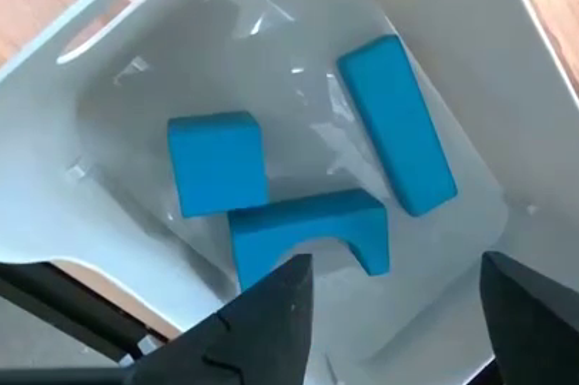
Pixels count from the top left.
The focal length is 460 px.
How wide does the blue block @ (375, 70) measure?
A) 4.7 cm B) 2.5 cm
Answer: B
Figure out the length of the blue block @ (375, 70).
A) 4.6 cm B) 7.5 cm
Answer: B
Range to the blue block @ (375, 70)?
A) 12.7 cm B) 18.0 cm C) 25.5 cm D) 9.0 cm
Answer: B
